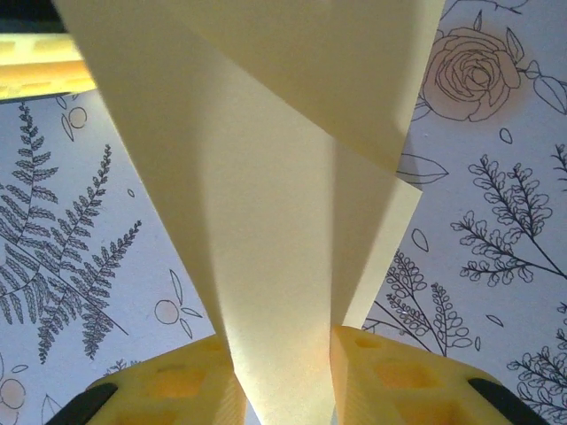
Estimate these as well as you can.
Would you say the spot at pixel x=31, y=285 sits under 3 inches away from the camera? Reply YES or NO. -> NO
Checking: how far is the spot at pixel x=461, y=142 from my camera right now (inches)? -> I'd say 3.8 inches.
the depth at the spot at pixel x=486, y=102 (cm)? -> About 9.6 centimeters from the camera.
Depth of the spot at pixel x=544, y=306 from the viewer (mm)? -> It's about 93 millimeters away.
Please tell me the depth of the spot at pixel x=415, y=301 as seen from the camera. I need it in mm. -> Roughly 98 millimeters.
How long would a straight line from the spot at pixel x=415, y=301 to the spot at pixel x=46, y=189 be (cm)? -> It comes to 12.8 centimeters.
